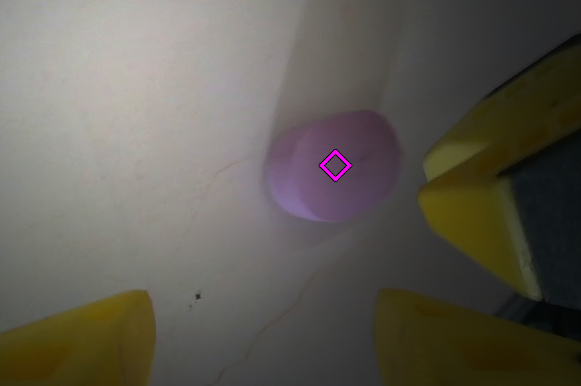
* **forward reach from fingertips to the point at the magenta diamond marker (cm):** 8.8
